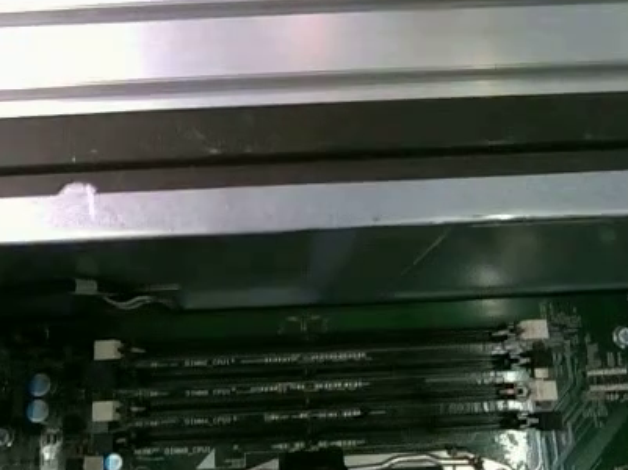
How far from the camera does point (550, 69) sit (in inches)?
11.20

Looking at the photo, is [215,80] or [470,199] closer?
[470,199]

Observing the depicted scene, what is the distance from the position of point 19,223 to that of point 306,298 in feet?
0.49

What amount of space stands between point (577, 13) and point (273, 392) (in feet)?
0.73

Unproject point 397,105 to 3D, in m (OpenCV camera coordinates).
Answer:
(0.012, -0.018, 0.090)

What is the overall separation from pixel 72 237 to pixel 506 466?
0.19 metres

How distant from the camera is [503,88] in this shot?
0.28 meters

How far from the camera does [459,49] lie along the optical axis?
0.937ft

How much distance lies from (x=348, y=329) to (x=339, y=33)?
0.14 meters

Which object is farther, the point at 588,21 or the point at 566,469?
the point at 588,21

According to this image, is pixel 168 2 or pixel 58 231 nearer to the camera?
pixel 58 231

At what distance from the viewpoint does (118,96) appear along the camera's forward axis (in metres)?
0.27

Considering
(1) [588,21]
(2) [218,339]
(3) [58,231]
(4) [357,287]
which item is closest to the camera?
(3) [58,231]

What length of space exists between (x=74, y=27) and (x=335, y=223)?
23.8cm

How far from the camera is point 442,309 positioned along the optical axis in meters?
0.24

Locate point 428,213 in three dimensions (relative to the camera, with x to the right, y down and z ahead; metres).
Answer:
(0.016, -0.003, 0.088)

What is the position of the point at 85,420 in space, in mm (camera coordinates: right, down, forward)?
(-83, 67, 219)

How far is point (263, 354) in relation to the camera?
228 mm

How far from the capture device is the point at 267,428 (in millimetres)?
222

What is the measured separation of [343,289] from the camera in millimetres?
209

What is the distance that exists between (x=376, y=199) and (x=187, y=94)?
202 mm

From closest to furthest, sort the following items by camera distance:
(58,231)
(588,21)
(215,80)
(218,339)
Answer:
(58,231)
(218,339)
(215,80)
(588,21)

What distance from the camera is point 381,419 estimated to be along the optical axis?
225 millimetres
